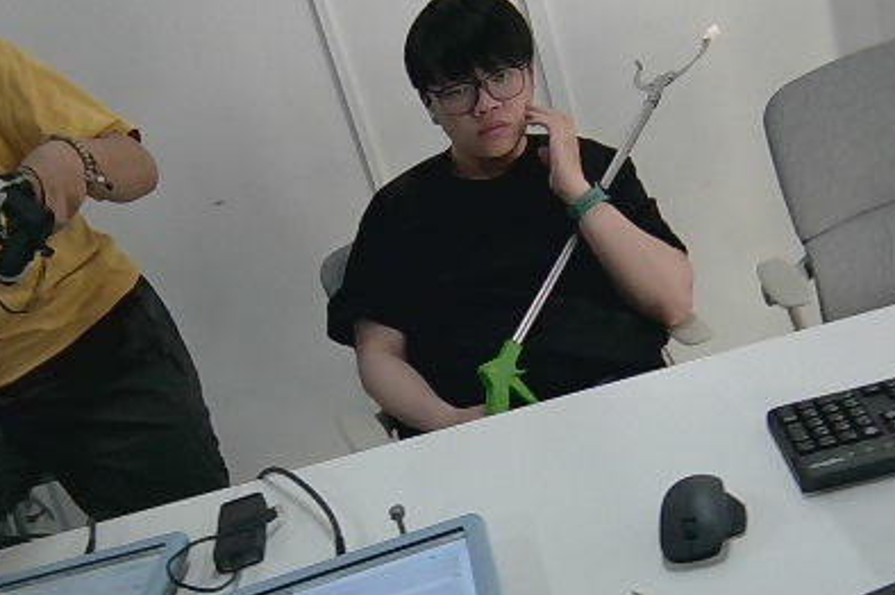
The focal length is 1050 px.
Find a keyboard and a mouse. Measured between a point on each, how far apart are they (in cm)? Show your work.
Keyboard: at (877, 428), depth ≈ 94.1 cm
Mouse: at (700, 516), depth ≈ 89.0 cm
Difference in the image plane ≈ 18.7 cm
Depth difference = 94.1 - 89.0 = 5.1 cm
Distance = √(difference in the image plane² + depth difference²) = √(18.7² + 5.1²) = 19.4 cm
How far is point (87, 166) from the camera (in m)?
1.45
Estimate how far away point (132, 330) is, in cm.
163.6
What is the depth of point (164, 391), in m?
1.64
